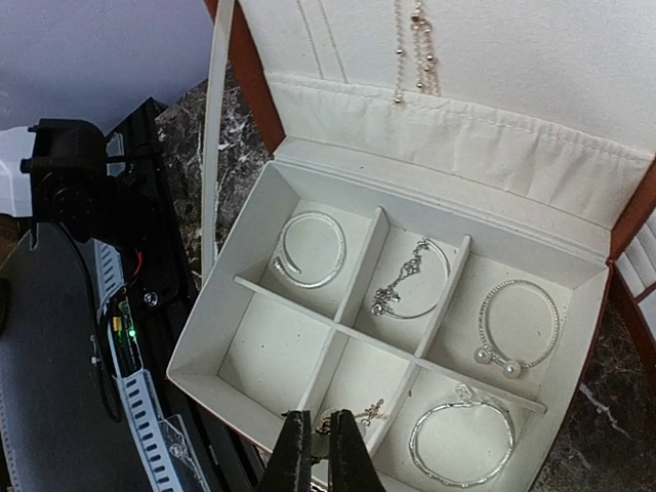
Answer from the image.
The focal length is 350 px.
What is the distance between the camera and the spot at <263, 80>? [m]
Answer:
0.199
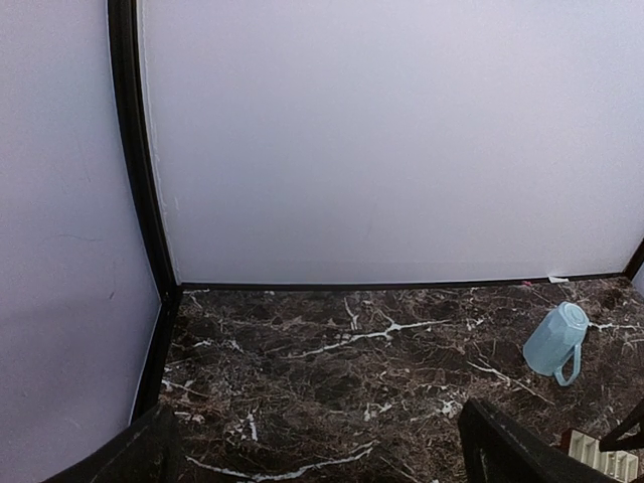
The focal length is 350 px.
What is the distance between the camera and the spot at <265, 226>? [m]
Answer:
0.551
